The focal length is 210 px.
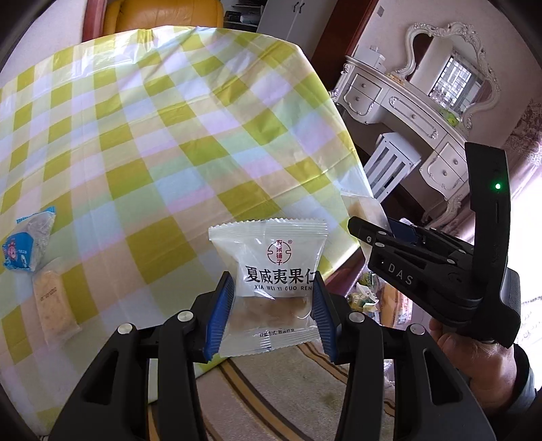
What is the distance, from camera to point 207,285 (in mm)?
174

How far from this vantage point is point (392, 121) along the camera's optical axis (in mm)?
1249

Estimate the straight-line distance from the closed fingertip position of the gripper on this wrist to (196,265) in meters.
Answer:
0.086

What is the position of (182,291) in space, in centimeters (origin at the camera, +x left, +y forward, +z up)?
(7.7, 16.3, -5.7)

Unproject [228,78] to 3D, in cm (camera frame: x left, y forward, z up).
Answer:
(8.4, 32.7, 28.6)

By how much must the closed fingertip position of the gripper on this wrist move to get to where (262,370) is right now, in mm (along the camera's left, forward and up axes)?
(7, 1, -75)

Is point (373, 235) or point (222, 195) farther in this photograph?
point (222, 195)

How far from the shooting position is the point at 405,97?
88.9cm

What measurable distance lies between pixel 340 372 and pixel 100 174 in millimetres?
341

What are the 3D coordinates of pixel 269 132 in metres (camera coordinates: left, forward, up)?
(0.005, 0.320, 0.153)

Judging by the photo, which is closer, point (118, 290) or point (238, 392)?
point (238, 392)

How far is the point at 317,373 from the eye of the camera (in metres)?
0.129

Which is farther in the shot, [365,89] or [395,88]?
[365,89]

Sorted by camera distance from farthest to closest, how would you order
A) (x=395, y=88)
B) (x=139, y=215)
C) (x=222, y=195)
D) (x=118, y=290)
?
(x=395, y=88)
(x=222, y=195)
(x=139, y=215)
(x=118, y=290)

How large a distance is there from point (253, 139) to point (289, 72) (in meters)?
0.141

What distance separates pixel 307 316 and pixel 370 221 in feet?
0.402

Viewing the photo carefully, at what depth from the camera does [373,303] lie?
1.012 ft

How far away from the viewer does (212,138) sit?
0.289 m

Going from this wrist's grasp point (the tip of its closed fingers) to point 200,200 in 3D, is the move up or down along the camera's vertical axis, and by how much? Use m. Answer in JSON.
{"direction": "up", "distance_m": 0.062}

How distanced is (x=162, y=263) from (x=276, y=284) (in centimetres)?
12.0

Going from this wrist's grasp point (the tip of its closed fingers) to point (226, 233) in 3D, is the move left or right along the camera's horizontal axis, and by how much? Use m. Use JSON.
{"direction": "left", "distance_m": 0.023}

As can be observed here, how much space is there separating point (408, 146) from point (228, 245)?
137.6 cm

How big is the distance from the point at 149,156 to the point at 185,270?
6.82 inches

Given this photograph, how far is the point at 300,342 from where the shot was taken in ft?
0.378

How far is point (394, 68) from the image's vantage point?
108.1 cm

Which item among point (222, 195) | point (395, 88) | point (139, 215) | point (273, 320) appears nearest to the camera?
point (273, 320)

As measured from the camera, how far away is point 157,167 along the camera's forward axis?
0.758 ft
